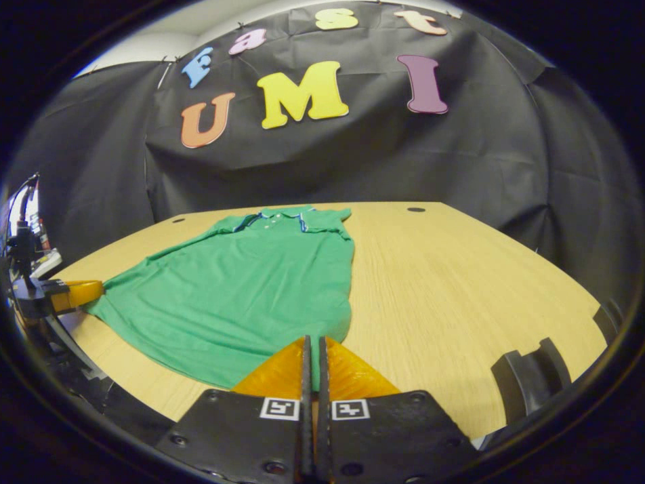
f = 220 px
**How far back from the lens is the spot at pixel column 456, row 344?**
13.5 cm

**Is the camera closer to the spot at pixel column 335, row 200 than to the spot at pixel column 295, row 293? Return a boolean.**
false

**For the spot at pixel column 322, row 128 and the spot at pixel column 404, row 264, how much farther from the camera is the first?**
39.1 cm

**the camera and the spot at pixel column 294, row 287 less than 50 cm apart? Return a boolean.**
true

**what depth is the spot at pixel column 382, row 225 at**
46.9 cm

